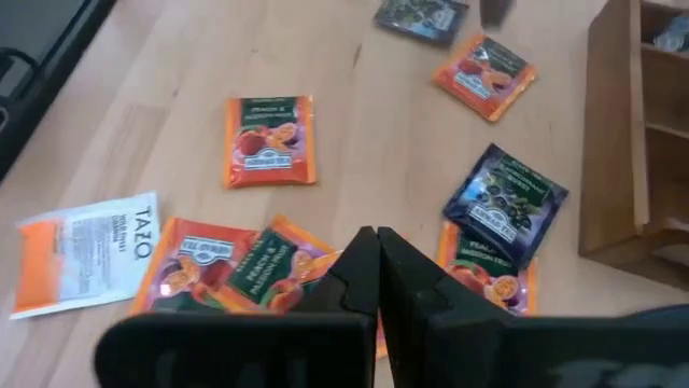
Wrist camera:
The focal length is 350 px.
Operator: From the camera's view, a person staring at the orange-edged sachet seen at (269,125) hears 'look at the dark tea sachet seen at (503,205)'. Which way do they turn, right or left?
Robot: Right
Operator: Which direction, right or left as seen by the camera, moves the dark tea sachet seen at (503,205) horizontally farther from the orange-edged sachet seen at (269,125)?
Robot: Right
